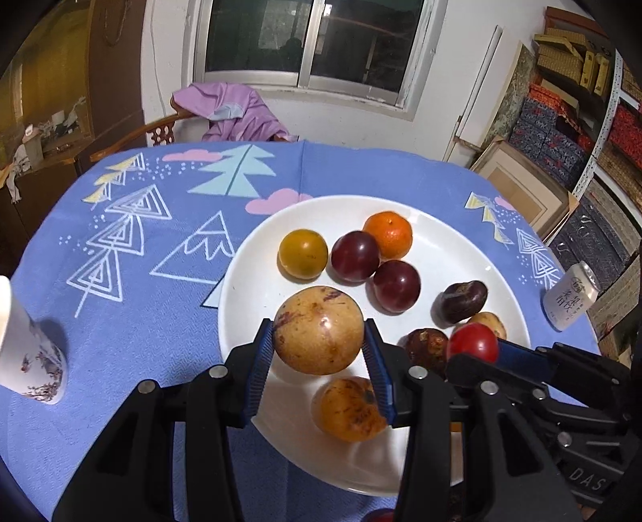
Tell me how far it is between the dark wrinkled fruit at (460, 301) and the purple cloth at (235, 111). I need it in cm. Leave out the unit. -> 88.0
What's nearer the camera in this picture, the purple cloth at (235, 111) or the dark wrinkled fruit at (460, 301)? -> dark wrinkled fruit
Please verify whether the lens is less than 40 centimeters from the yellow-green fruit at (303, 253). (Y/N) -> Y
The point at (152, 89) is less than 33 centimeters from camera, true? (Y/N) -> N
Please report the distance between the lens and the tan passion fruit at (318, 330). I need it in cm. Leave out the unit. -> 9.9
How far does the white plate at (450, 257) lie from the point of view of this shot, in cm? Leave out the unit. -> 23.6
